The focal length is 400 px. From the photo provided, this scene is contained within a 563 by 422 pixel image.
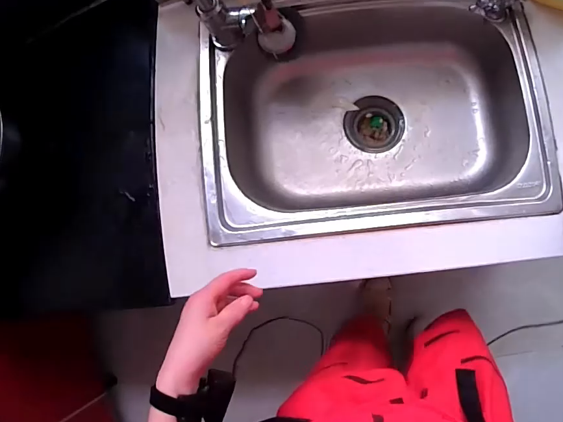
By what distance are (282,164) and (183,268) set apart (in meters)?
0.257

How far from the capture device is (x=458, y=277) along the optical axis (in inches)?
46.46

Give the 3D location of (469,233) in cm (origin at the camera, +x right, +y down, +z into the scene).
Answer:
(25.6, 2.6, 50.6)

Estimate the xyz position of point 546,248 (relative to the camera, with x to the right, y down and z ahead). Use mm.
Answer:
(378, 43, 482)

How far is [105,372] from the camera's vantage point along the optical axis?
1.437 metres

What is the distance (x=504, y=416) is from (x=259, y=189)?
1.716 feet

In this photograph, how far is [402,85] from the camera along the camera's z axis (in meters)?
0.694

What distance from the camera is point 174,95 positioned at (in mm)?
609

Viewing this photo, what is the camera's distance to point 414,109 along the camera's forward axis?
684mm

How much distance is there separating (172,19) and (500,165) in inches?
24.09

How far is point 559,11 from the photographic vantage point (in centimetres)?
48.8

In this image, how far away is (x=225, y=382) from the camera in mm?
425

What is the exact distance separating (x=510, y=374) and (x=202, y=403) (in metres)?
1.195

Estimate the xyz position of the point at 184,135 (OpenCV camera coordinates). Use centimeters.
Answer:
(-15.0, -11.8, 59.9)

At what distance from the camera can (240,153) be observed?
0.651 m

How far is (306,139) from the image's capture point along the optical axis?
2.355 feet
